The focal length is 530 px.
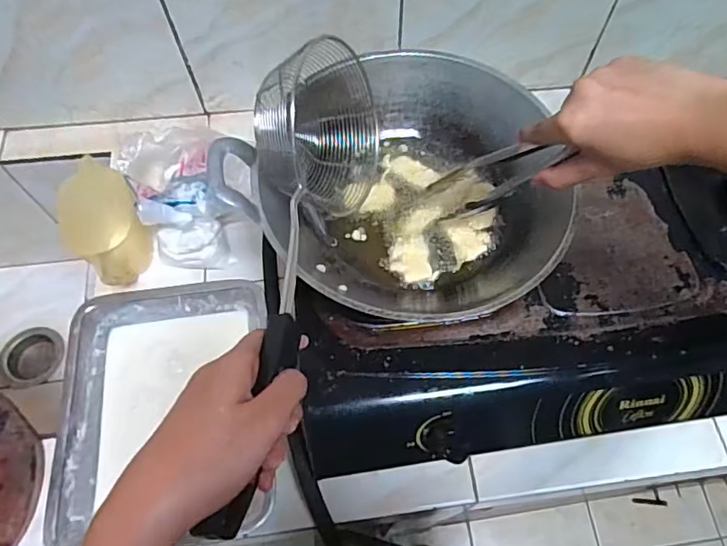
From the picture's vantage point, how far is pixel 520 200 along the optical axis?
54.2 cm

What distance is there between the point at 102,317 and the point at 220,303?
0.138 meters

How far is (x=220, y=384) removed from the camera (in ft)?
0.896

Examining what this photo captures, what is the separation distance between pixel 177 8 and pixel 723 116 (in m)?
0.621

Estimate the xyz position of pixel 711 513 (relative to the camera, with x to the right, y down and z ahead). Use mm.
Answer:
(832, 574, 1222)

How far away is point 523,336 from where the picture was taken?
0.536 meters

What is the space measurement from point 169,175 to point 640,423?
0.679 meters

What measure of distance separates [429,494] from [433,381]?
0.154 meters

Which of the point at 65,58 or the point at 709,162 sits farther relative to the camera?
the point at 65,58

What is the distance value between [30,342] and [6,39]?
1.702 feet

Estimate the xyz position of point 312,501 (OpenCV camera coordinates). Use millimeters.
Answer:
(-53, 238, 559)

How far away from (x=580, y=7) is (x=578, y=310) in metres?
0.435

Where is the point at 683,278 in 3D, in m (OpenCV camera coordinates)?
(0.346, 0.006, 0.553)

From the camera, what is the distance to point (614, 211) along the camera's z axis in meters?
0.596

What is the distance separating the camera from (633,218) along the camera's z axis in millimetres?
590

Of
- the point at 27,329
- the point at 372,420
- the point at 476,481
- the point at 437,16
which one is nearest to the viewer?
the point at 372,420

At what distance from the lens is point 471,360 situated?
517mm

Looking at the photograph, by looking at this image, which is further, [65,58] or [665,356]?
[65,58]

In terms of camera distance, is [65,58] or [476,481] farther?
[65,58]

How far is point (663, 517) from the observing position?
4.012 ft

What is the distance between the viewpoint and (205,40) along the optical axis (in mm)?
696

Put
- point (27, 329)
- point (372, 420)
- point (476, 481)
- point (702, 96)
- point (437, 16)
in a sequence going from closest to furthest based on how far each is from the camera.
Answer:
point (702, 96) < point (372, 420) < point (476, 481) < point (437, 16) < point (27, 329)

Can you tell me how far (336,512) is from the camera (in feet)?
1.850
